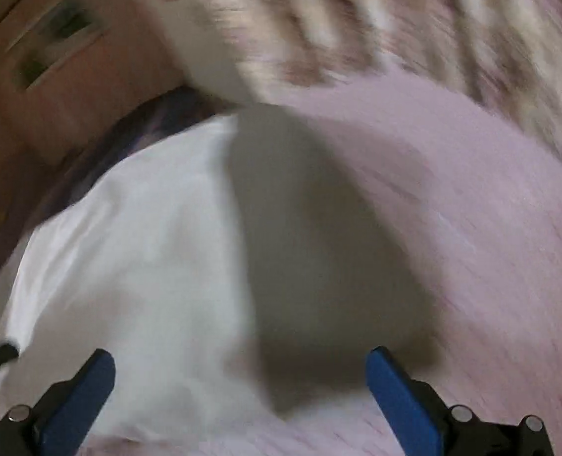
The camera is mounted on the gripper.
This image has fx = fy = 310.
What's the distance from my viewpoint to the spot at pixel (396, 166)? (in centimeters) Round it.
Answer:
about 26 centimeters
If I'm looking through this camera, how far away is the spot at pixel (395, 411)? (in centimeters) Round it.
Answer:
about 8 centimeters
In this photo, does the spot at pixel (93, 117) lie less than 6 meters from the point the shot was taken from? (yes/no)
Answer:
yes
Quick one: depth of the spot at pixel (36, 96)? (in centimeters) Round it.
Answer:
about 238 centimeters
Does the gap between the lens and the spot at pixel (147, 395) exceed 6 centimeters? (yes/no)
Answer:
yes
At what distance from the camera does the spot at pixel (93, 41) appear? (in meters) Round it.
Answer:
about 2.25 meters
